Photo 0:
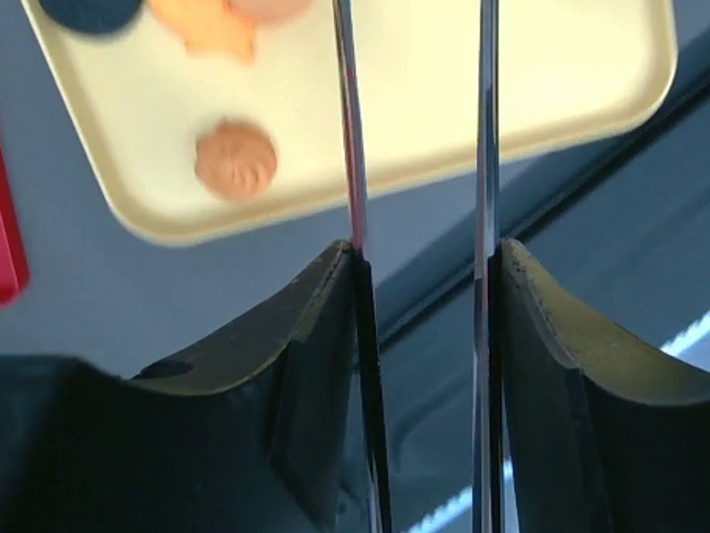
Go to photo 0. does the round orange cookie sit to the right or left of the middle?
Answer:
left
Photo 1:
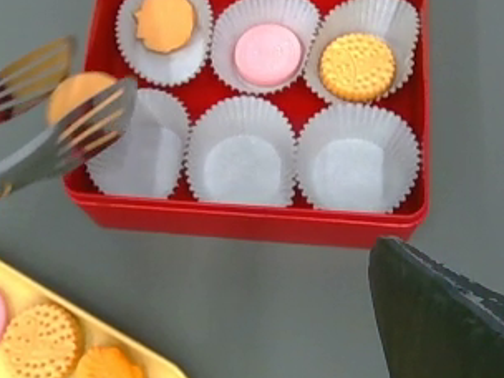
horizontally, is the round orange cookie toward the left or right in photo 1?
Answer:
right
